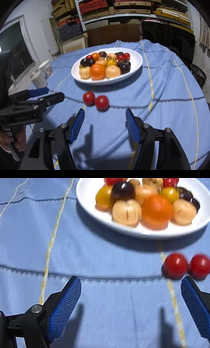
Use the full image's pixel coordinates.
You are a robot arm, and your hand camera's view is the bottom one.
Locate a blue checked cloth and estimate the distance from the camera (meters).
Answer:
(108, 254), 0.203 meters

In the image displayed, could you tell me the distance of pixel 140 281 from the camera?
0.589 ft

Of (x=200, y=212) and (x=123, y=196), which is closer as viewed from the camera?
(x=123, y=196)

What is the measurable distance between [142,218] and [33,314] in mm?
202

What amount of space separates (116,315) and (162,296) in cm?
5.8

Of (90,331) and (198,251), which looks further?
(198,251)

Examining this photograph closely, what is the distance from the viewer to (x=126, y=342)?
0.473ft

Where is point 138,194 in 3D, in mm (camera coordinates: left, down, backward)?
(-52, -110, -223)

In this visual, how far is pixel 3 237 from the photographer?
0.231 metres

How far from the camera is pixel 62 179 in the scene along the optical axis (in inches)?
12.89

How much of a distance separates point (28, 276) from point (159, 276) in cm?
17.1

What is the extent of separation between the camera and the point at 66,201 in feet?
0.893

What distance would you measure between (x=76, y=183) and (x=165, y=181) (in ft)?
0.651

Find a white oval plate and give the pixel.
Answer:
(93,204)

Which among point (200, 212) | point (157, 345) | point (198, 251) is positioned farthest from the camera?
point (200, 212)

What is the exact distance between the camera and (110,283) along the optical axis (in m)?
0.181

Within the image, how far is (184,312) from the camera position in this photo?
15.4 cm

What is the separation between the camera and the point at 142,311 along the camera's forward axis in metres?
0.161

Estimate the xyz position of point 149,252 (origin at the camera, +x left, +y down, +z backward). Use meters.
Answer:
(-0.060, -0.014, -0.201)
